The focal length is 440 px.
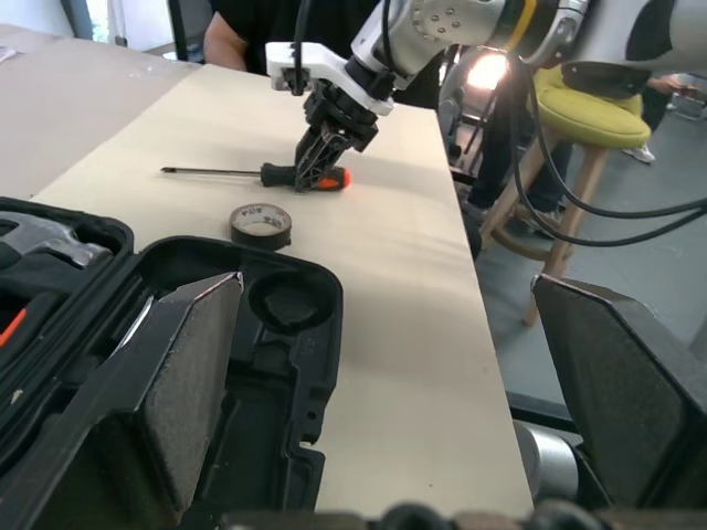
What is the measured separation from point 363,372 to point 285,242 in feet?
0.425

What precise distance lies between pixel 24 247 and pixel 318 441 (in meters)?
0.214

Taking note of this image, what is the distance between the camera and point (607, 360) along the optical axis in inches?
2.91

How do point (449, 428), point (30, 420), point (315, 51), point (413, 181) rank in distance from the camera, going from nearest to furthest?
point (30, 420), point (449, 428), point (315, 51), point (413, 181)

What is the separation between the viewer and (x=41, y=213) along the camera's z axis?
280 millimetres

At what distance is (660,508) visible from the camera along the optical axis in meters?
0.063

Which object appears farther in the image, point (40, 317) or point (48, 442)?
point (40, 317)

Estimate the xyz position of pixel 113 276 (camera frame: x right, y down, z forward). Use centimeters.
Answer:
(-14.5, 0.6, 26.2)

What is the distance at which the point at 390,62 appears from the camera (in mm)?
341

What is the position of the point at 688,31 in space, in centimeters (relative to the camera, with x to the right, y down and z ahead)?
(19.5, -13.7, 25.0)

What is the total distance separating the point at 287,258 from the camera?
29.5 cm

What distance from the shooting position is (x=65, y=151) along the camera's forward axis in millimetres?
396

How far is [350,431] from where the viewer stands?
239mm

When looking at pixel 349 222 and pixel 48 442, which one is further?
pixel 349 222

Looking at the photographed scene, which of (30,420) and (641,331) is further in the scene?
(30,420)

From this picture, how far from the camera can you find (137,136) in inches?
17.47

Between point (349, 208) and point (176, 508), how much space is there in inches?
14.18

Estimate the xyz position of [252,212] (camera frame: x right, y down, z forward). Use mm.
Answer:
(-83, -45, 359)

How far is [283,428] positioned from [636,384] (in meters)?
0.182

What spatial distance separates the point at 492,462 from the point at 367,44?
1.028 ft

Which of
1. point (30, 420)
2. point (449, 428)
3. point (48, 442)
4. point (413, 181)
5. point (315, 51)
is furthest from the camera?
point (413, 181)

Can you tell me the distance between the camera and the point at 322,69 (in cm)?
34.5

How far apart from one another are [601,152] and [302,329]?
114.3 centimetres
